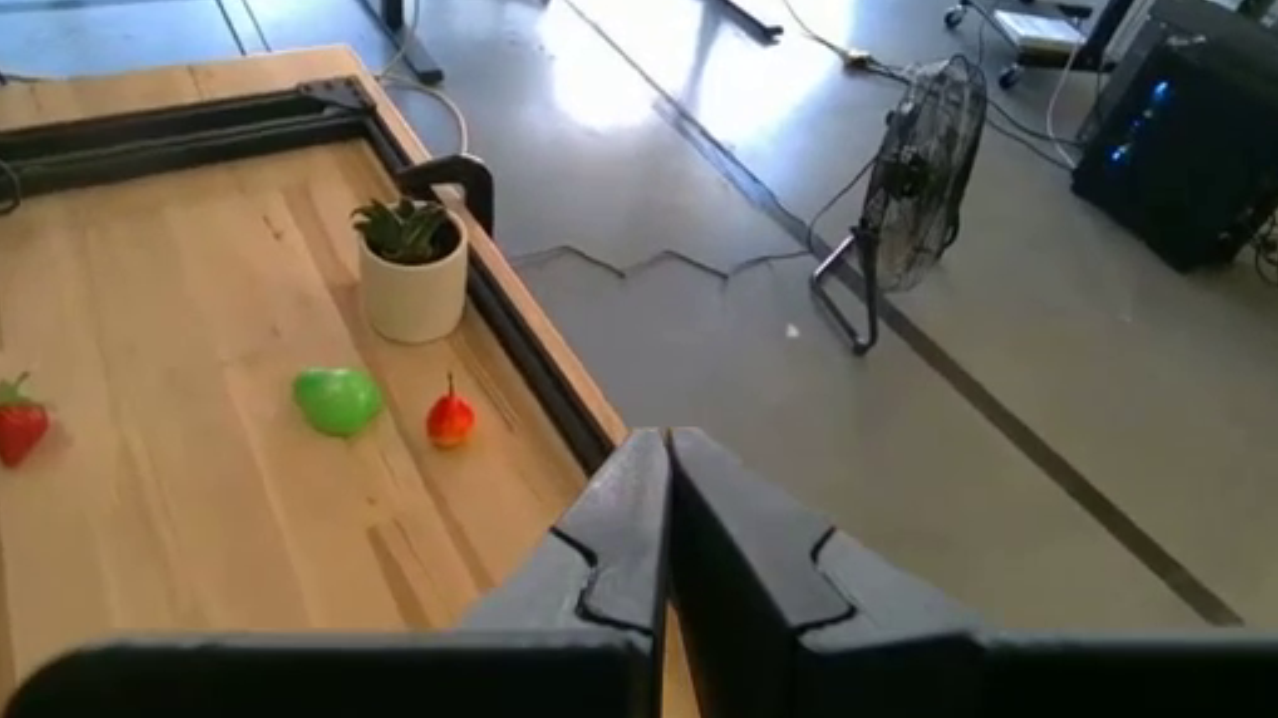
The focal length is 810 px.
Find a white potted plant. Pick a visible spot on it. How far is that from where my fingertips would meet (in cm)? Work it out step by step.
Where the fingertips would meet: pixel (676, 456), depth ~ 10.9 cm
White potted plant: pixel (413, 232), depth ~ 56.1 cm
Forward = object depth - fingertip depth = 56.1 - 10.9 = 45.2 cm
Right of the fingertips ~ -13.8 cm
Down from the fingertips ~ -7.8 cm
Distance = sqrt(forward**2 + right**2 + down**2) = sqrt(45.2**2 + (-13.8)**2 + (-7.8)**2) = 47.9 cm
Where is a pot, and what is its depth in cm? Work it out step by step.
Pixel: (413, 294)
Opposite edges: (359, 281), (465, 276)
Apparent span = sqrt((465 - 359)**2 + (281 - 276)**2) = 106 px
Real span ~ 7.4 cm
Distance = focal length * real span / apparent span = 810 * 7.4 / 106 = 56.5 cm
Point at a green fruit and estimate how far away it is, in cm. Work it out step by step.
Pixel: (335, 392)
Opposite edges: (295, 402), (380, 402)
Apparent span = 380 - 295 = 85 px
Real span ~ 5.5 cm
Distance = focal length * real span / apparent span = 810 * 5.5 / 85 = 52.4 cm
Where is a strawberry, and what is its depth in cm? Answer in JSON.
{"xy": [16, 415], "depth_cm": 47.3}
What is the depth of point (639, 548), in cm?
7.0
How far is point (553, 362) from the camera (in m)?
0.581
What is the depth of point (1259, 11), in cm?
255.9
